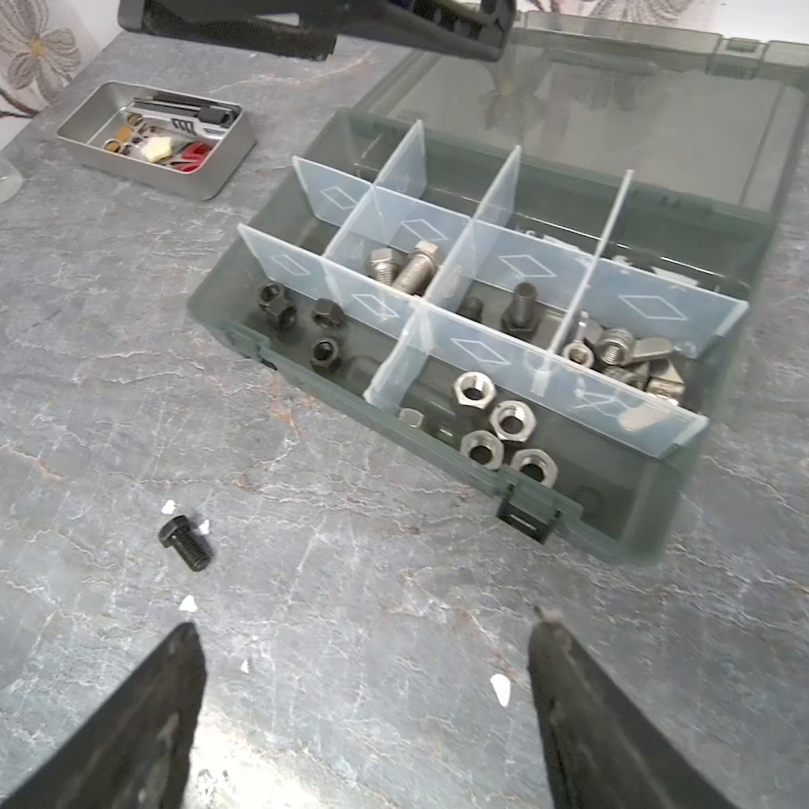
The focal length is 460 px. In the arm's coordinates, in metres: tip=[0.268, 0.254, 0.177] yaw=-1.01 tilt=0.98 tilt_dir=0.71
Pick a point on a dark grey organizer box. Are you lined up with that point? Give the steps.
Dark grey organizer box: at (232, 307)
Where the gripper would land, going straight down: (427, 659)
Offset right in the picture ≈ -0.126 m
Offset up in the picture ≈ 0.210 m
Picture right, in the arm's axes = (cos(yaw), sin(yaw)) = (cos(-1.01), sin(-1.01)) = (0.532, -0.847)
Picture up, in the arm's axes = (-sin(yaw), cos(yaw)) = (0.847, 0.532)
Move = offset right × picture right + offset up × picture up = -0.126 × (0.532, -0.847) + 0.210 × (0.847, 0.532) = (0.111, 0.218) m
Target = tip + move = (0.268, 0.254) + (0.111, 0.218) = (0.379, 0.472) m
Distance to move = √(0.111² + 0.218²) = 0.245 m
Lined up (within 0.02 m)? 0.245 ≥ 0.02, so no
